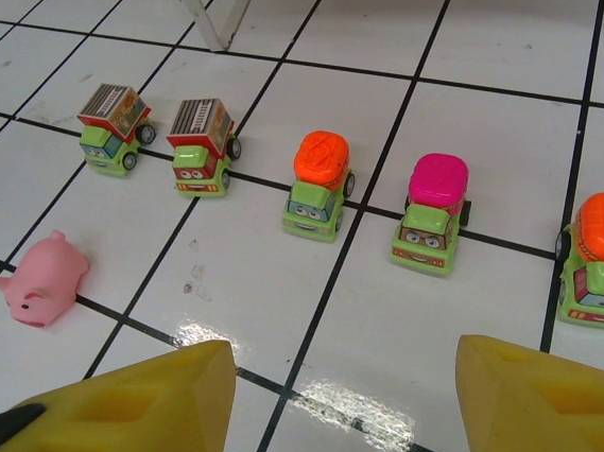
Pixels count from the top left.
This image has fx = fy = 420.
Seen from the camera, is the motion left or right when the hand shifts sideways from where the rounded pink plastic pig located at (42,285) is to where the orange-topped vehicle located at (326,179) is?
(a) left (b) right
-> b
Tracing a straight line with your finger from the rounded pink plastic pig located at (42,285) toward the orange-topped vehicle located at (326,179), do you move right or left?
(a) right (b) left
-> a
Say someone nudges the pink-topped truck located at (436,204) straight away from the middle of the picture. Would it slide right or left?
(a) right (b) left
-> a
